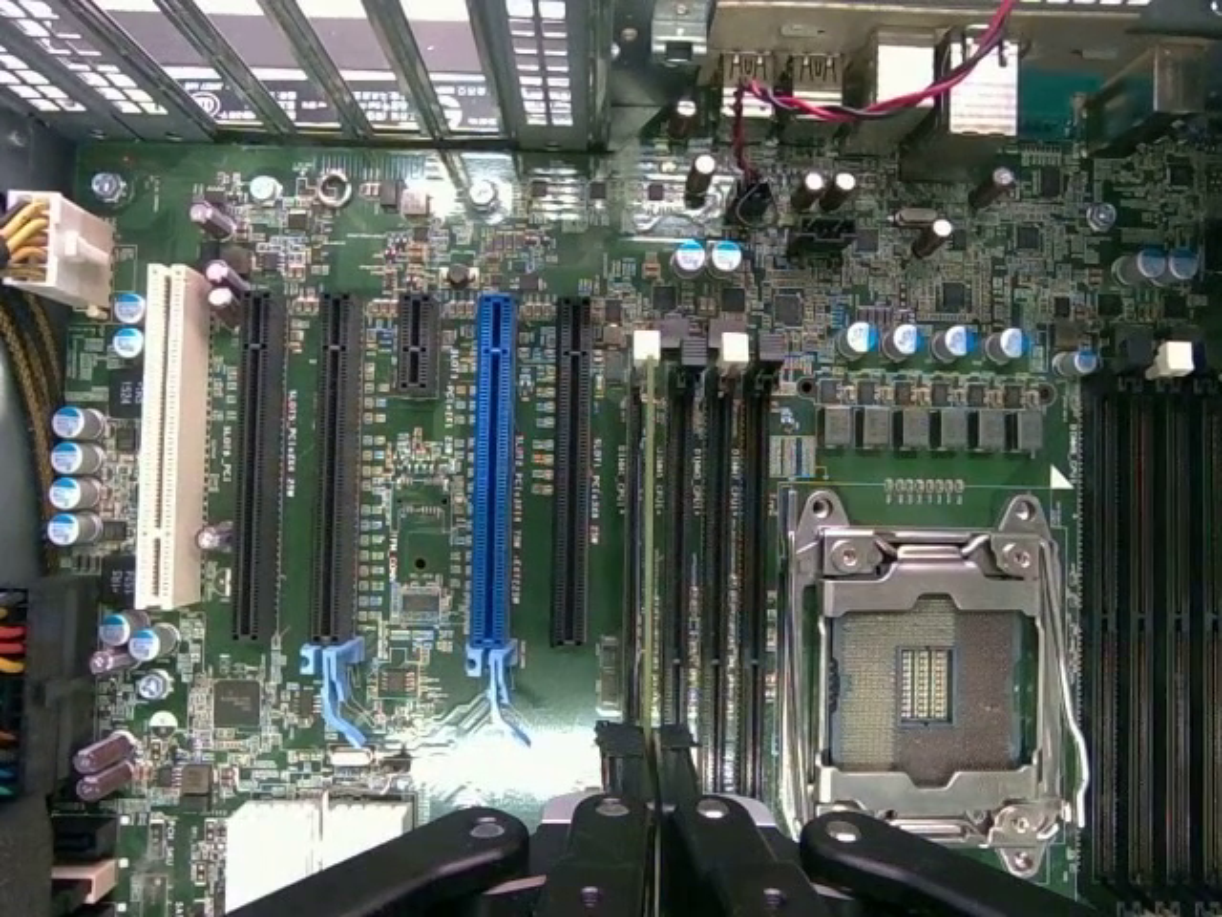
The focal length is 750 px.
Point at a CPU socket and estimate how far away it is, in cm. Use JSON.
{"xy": [927, 711], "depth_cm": 19.9}
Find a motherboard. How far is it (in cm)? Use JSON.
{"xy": [482, 457], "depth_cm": 19.5}
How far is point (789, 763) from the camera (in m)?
0.199
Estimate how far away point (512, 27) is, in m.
0.150
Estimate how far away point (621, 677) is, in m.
0.200
